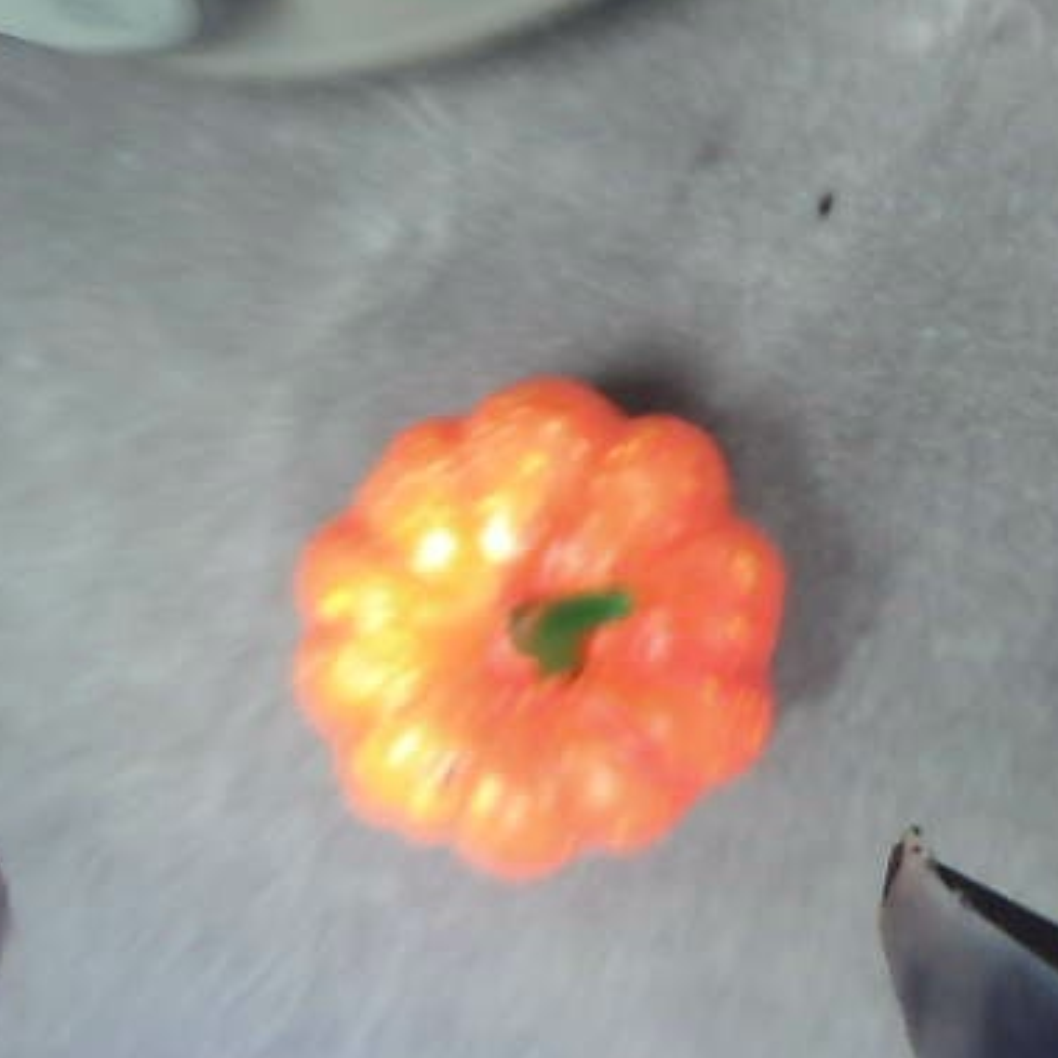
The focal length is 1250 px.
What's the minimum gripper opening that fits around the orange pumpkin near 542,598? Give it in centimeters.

7.7 cm

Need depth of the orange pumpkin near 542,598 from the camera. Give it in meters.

0.198 m

